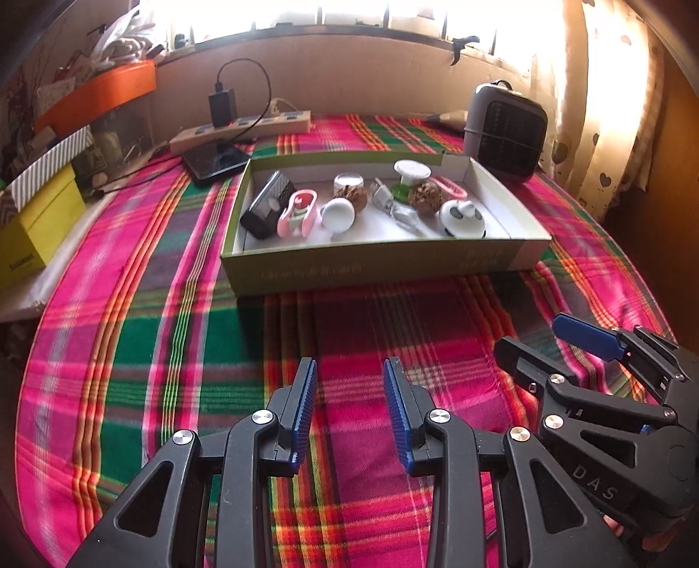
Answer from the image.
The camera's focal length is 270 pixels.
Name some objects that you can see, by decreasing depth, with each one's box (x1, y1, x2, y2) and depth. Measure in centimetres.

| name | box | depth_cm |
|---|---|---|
| white power strip | [170, 111, 311, 155] | 36.1 |
| black power adapter | [209, 81, 237, 128] | 33.2 |
| black smartphone | [182, 141, 250, 187] | 28.3 |
| gray portable speaker | [464, 80, 548, 182] | 25.2 |
| pink plastic clip | [429, 176, 467, 201] | 23.8 |
| brown pine cone | [408, 181, 442, 215] | 21.0 |
| brown pine cone | [335, 186, 368, 213] | 20.3 |
| pink plastic clip | [277, 190, 318, 238] | 19.4 |
| white round ball | [321, 198, 355, 234] | 19.3 |
| green cardboard box | [221, 152, 551, 296] | 14.2 |

